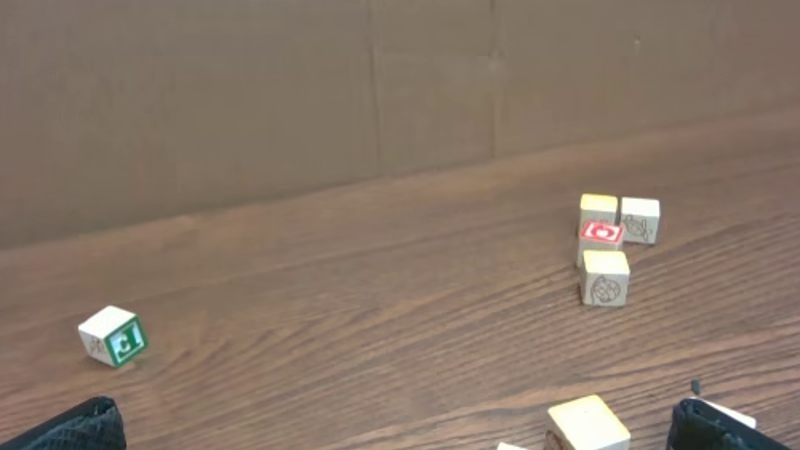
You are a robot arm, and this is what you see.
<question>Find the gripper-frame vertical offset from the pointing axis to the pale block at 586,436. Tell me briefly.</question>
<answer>You'd move 0.125 m down.</answer>
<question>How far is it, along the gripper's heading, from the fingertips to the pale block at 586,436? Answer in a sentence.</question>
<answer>The remaining forward travel before the fingers are even with the pale block at 586,436 is 0.116 m.</answer>
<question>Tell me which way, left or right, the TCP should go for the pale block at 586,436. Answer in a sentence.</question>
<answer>To line up with the pale block at 586,436, the gripper must shift right.</answer>
